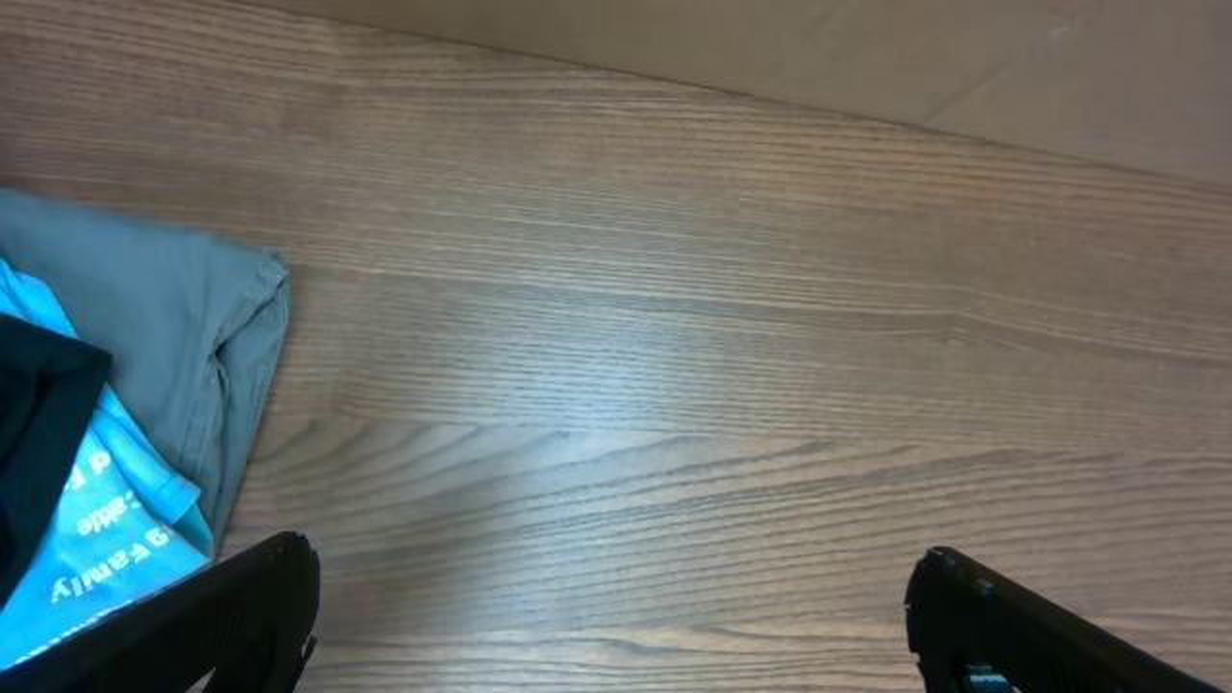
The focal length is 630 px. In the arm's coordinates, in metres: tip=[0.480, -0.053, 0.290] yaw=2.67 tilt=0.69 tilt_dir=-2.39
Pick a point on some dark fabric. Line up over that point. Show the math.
Dark fabric: at (52, 368)
Spot straight below the gripper: (483, 492)
Error right in the image ≈ -0.172 m
Error up in the image ≈ 0.051 m
Image right, in the arm's axes = (cos(yaw), sin(yaw)) = (cos(2.67), sin(2.67)) = (-0.891, 0.454)
Image up, in the arm's axes = (-sin(yaw), cos(yaw)) = (-0.454, -0.891)
Move = error right × image right + error up × image up = -0.172 × (-0.891, 0.454) + 0.051 × (-0.454, -0.891) = (0.130, -0.124) m
Target = tip + move = (0.480, -0.053) + (0.130, -0.124) = (0.610, -0.177) m
Distance to move = √(0.130² + (-0.124)²) = 0.180 m
Lined up before the move (within 0.02 m)? 0.180 ≥ 0.02, so no
